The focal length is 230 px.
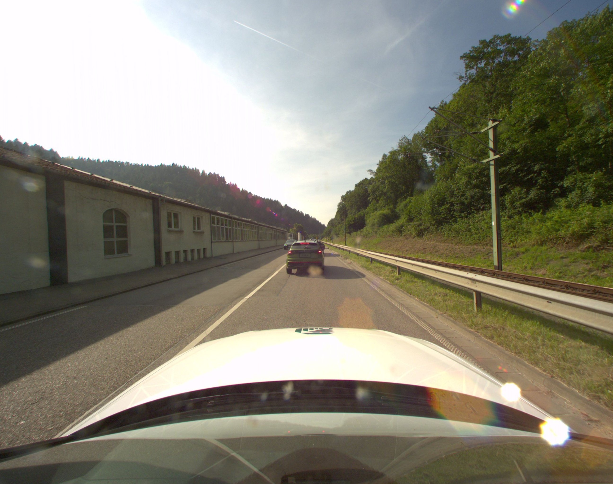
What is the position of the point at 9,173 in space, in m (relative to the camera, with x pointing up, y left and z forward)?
(2.00, 9.10, 6.93)

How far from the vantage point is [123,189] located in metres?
10.8

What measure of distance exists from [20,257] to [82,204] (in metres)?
2.74

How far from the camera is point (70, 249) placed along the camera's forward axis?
8622 mm

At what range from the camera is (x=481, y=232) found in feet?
68.0

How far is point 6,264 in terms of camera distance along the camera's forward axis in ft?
22.4

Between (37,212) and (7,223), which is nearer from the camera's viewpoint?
(7,223)

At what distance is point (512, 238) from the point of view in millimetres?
17252

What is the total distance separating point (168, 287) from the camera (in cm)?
745

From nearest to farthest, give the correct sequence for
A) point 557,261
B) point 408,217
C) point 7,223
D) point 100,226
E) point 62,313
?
point 62,313 < point 7,223 < point 100,226 < point 557,261 < point 408,217

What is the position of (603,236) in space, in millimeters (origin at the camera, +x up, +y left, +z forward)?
(229, -15492, 12138)

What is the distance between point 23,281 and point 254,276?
707 centimetres

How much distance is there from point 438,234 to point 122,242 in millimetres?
29030

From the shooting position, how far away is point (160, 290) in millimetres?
6975

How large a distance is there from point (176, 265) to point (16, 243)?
694 centimetres

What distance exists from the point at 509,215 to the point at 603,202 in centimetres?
556

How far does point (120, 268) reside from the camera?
10817 millimetres

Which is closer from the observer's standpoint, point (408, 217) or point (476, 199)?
point (476, 199)

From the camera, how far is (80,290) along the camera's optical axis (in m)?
6.94

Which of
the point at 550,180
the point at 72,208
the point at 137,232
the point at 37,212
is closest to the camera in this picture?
the point at 37,212

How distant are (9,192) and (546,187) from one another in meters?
31.1

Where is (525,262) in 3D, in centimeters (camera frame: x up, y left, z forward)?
(-131, -1290, 1379)

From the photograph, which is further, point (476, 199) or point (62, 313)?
point (476, 199)
